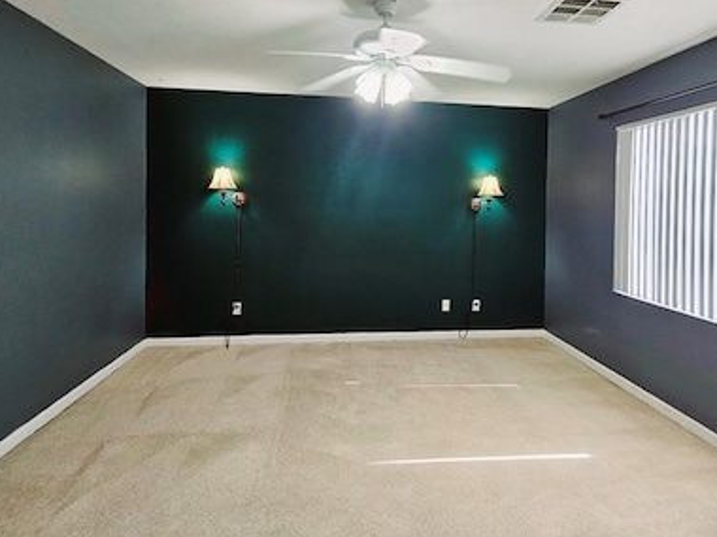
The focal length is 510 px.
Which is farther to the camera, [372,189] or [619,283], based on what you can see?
[372,189]

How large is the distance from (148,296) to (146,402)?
1620mm

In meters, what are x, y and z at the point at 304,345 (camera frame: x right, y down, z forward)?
(-0.50, 0.73, 5.30)

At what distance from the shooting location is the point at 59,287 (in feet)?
11.9

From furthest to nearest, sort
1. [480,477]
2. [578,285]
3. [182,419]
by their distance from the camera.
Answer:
[578,285] → [182,419] → [480,477]

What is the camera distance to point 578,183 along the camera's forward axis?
4.65 m

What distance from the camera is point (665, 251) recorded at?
3.42 m

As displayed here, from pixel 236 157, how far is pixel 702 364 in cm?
430

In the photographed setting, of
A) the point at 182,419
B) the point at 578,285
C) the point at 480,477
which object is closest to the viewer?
the point at 480,477

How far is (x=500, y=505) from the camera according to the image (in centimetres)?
251

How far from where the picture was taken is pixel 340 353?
5027 mm

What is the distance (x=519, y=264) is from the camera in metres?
5.43

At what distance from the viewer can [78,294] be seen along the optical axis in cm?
391

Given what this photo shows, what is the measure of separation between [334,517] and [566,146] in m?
3.99

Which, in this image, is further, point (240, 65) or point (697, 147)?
point (240, 65)

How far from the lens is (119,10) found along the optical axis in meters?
2.87

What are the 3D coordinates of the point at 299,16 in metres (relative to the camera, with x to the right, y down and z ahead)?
(-0.32, -1.43, 2.76)

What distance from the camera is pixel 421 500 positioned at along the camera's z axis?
258 cm

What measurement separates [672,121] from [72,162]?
4.18 m

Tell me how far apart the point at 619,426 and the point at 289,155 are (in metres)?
3.73

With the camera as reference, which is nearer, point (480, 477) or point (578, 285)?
point (480, 477)

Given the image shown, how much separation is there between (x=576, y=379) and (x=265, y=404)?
2483 mm

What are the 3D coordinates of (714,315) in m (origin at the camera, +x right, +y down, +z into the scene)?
(2.21, 0.28, 2.99)
